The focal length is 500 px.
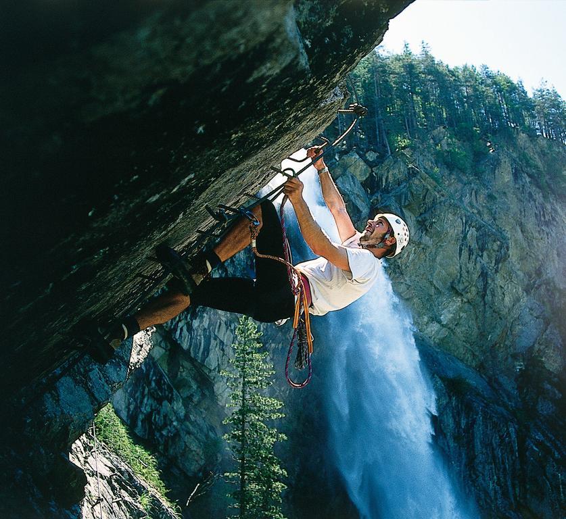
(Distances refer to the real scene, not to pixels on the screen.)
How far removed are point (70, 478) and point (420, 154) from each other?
38.6 metres

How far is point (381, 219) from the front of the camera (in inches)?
193

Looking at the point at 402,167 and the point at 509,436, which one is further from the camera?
the point at 402,167

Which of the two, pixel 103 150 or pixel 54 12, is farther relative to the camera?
pixel 103 150

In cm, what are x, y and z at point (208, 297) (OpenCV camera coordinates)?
(-71, 36, 475)

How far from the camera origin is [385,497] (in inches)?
898

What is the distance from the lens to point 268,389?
23969 mm

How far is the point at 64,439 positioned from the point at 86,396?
0.75 metres

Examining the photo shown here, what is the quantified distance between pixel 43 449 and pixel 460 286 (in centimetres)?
3120

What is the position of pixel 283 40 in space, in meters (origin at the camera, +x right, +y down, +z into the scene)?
(0.00, -1.18, 2.68)

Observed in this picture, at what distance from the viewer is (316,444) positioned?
23.9 metres

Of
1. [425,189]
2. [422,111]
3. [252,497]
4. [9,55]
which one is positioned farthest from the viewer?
[422,111]

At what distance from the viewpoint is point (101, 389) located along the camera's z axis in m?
6.94

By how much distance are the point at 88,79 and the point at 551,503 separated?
3126cm

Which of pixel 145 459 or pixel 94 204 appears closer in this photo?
pixel 94 204

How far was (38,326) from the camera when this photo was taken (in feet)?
11.9

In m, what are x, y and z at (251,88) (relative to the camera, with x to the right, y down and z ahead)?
(-0.18, -0.98, 2.87)

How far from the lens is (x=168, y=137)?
2.69 metres

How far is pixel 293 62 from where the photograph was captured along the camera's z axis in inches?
114

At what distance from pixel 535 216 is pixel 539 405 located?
52.9ft

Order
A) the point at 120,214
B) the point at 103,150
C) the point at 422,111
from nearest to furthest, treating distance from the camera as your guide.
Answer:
the point at 103,150, the point at 120,214, the point at 422,111

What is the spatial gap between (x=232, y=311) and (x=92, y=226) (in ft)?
7.25

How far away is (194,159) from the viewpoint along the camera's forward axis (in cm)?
312
